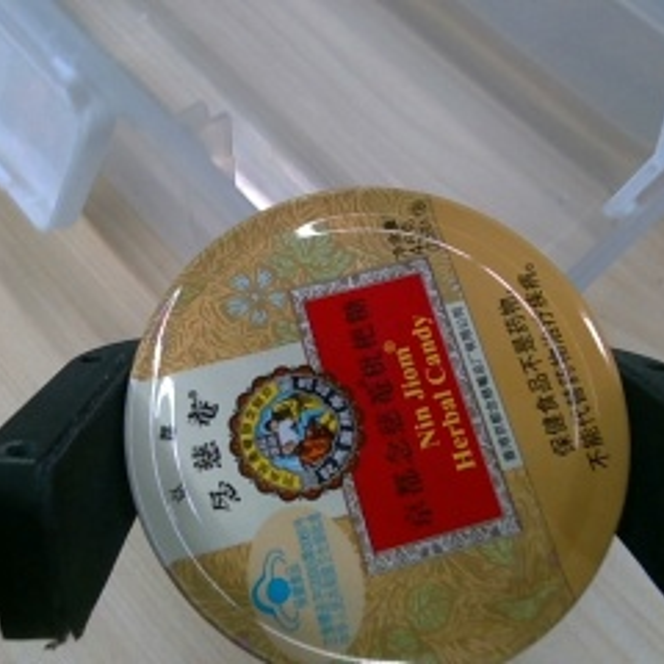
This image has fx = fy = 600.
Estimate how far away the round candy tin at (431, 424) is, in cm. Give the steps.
Physical span: about 6.0 cm
Endpoints: (128, 424), (626, 424)
Apparent span = 626 - 128 = 498 px
Depth = focal length * physical span / apparent span = 600 * 6.0 / 498 = 7.2 cm
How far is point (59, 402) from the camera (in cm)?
7.3
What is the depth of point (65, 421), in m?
0.07
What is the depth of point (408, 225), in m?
0.08
